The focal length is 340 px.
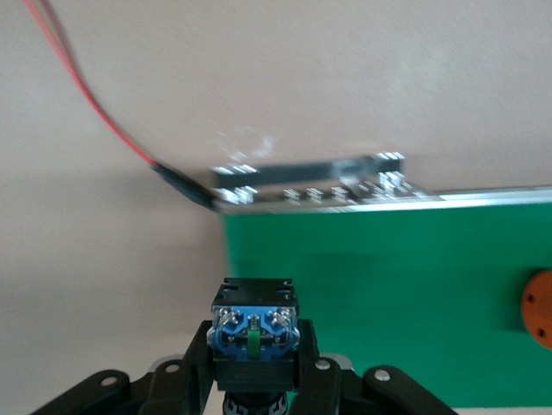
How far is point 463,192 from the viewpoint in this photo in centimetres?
26.5

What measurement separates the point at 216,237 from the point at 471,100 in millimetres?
222

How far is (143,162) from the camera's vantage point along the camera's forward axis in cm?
26.4

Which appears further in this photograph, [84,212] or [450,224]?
[84,212]

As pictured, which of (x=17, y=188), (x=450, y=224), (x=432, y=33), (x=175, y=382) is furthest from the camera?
(x=17, y=188)

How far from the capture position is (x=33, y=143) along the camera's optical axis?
262 millimetres

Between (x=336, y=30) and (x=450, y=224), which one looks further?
(x=336, y=30)

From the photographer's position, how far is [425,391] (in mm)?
99

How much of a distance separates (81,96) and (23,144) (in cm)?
6.3

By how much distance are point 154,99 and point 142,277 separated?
0.484 ft

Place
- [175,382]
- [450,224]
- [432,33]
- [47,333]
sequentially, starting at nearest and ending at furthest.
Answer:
[175,382], [450,224], [432,33], [47,333]

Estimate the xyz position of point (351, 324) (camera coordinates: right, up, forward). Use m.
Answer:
(0.050, -0.076, 0.219)

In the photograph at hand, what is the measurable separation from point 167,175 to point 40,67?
11.9 cm

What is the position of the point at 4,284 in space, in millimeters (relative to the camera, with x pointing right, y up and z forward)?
(-236, -67, 292)

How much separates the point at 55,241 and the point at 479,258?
321mm

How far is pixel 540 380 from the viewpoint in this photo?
0.224 m

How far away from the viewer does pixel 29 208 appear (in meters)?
0.275

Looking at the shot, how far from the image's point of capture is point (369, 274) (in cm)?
21.1

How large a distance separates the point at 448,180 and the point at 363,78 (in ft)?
0.339

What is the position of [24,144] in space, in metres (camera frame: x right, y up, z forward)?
(-0.196, 0.049, 0.262)

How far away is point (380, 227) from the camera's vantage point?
0.203 meters

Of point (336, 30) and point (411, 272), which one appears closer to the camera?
point (411, 272)

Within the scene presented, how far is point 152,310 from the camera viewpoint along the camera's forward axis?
29.6 centimetres
